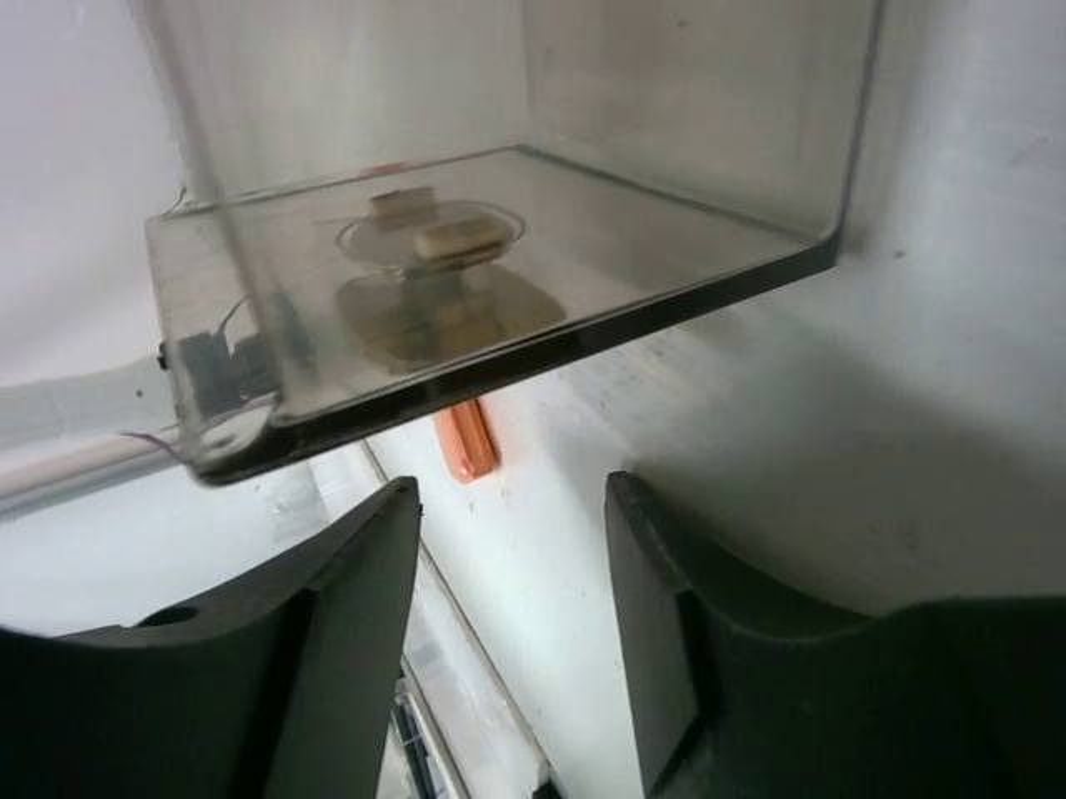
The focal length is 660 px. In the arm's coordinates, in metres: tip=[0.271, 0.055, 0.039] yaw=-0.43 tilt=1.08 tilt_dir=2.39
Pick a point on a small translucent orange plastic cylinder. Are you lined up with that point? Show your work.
Small translucent orange plastic cylinder: at (460, 425)
Spot straight below the gripper: (596, 457)
Offset right in the picture ≈ -0.070 m
Offset up in the picture ≈ -0.031 m (as if seen from straight overhead; perspective puts the point's pixel above the landing spot)
Picture right, in the arm's axes = (cos(yaw), sin(yaw)) = (cos(-0.43), sin(-0.43)) = (0.909, -0.417)
Picture up, in the arm's axes = (-sin(yaw), cos(yaw)) = (0.417, 0.909)
Move = offset right * picture right + offset up * picture up = -0.070 * (0.909, -0.417) + (-0.031) * (0.417, 0.909) = (-0.077, 0.001) m
Goal = tip + move = (0.271, 0.055) + (-0.077, 0.001) = (0.194, 0.056) m
Length of the move = sqrt((-0.077)^2 + 0.001^2) = 0.077 m
Lined up (within 0.02 m)? 0.077 >= 0.02, so no
